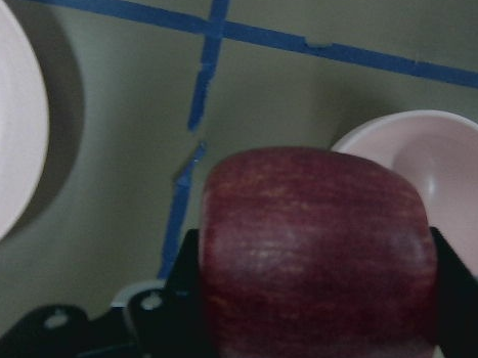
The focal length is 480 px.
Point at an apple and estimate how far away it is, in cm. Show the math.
Position in the image: (319, 253)
Edge pixels: (200, 266), (435, 266)
Apparent size = 435 − 200 = 235 px
Actual size ≈ 6.1 cm
Distance = focal length × actual size ÷ apparent size = 480 × 6.1 ÷ 235 = 12.5 cm
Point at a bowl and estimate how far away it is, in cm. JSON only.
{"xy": [453, 161], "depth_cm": 30.1}
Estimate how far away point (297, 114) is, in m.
0.293
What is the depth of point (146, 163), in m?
0.286
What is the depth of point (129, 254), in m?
0.294
